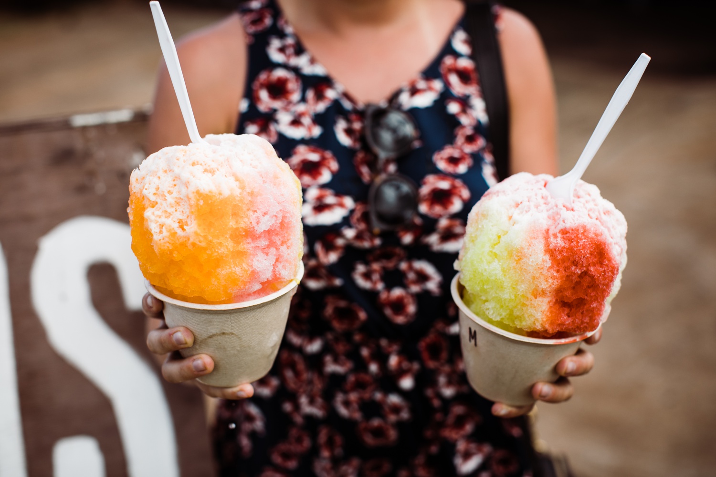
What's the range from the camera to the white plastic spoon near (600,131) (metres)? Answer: The depth is 0.583 metres.
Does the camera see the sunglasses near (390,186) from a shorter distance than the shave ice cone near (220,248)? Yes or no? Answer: no
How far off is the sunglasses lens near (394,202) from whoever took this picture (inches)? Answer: The sunglasses lens near (394,202) sits about 30.9 inches away.
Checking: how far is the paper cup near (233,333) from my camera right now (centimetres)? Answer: Roughly 60.8 centimetres from the viewpoint.
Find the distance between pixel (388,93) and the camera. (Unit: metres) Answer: 0.834 metres or so.
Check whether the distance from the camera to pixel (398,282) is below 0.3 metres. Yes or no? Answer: no
